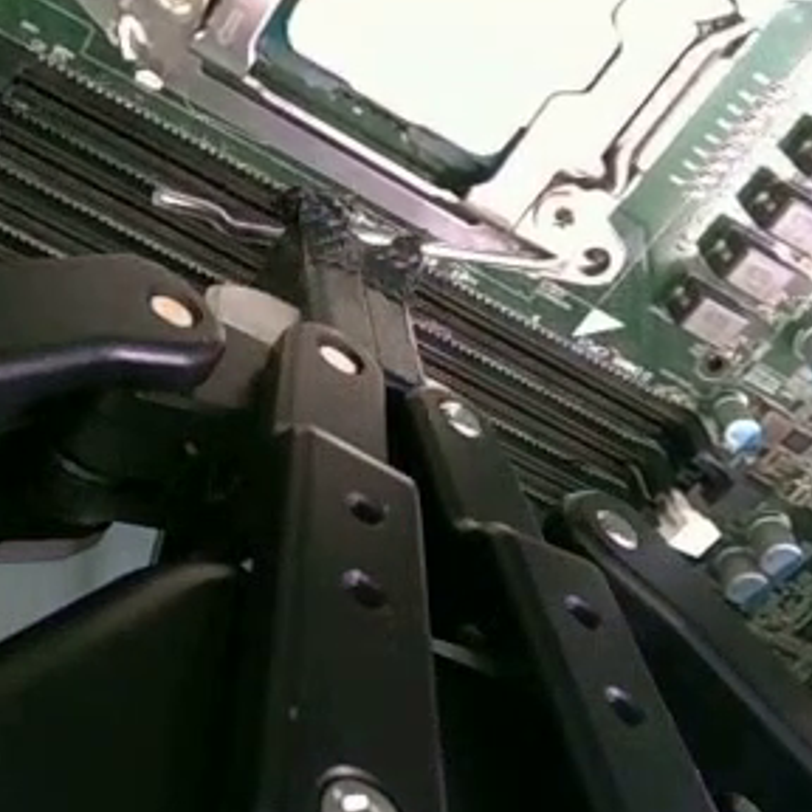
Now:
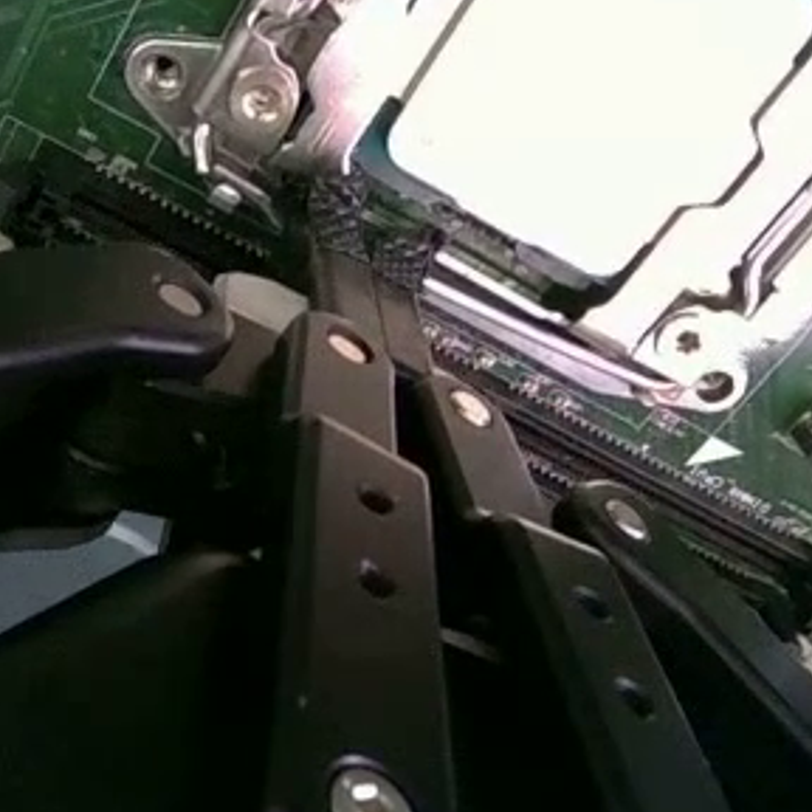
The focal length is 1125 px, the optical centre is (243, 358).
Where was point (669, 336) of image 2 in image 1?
[546, 213]
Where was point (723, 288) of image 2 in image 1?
[597, 170]
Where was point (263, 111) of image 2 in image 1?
[178, 3]
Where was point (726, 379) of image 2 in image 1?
[604, 254]
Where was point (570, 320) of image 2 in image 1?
[459, 197]
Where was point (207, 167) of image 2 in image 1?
[132, 56]
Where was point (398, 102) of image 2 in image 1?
out of view
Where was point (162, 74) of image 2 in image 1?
out of view
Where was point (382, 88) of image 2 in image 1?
out of view
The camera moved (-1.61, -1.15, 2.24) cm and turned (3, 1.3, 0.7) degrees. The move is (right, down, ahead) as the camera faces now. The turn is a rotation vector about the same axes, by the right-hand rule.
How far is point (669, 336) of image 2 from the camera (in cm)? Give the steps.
Same point in image 1: (546, 213)
Lens distortion: small
Corrected for the turn = (546, 213) rotated by (-3, -1.3, -0.7) degrees = (516, 270)
Shift in x = 516 - 669 = -153 px
Pixels from centre = 516 - 243 = 273 px
Depth = (focal length * move right - pixels from centre * move ahead) / shift = (1125 * (-1.61) - 273 * 2.24) / (-153) = (-1811.25 - 611.52) / (-153) = -2422.77 / (-153) = 15.8 cm
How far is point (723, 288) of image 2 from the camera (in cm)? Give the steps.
Same point in image 1: (597, 170)
Lens distortion: small
Corrected for the turn = (597, 170) rotated by (-3, -1.3, -0.7) degrees = (565, 227)
Shift in x = 565 - 723 = -158 px
Pixels from centre = 565 - 243 = 322 px
Depth = (focal length * move right - pixels from centre * move ahead) / shift = (1125 * (-1.61) - 322 * 2.24) / (-158) = (-1811.25 - 721.28) / (-158) = -2532.53 / (-158) = 16.0 cm
